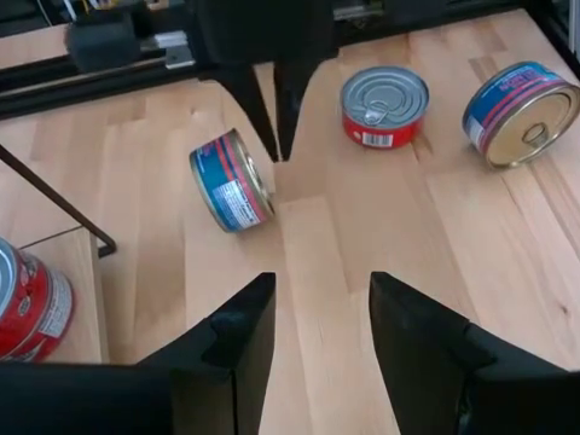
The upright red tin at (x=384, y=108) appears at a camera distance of 15.0in.
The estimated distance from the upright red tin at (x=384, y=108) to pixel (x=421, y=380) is 13.5in.
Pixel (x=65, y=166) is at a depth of 17.1in.
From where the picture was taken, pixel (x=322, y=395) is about 11.4in away.
